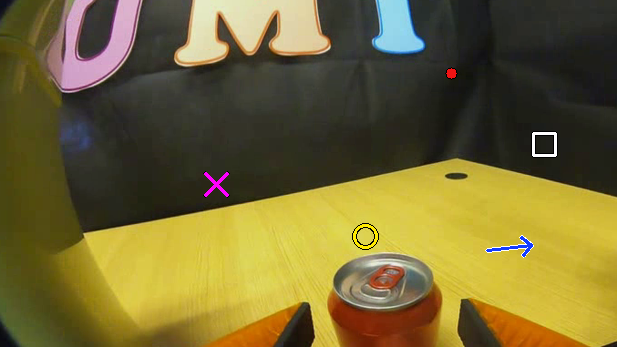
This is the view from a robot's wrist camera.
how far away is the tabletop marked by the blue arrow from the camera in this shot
Approximately 11.5 in.
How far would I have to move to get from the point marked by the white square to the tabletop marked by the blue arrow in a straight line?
Approximately 22.7 in.
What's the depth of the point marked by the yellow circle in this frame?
Approximately 16.7 in.
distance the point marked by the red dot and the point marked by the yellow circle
Approximately 25.8 in.
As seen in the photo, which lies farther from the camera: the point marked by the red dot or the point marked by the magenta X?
The point marked by the red dot.
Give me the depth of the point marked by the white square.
Approximately 25.6 in.
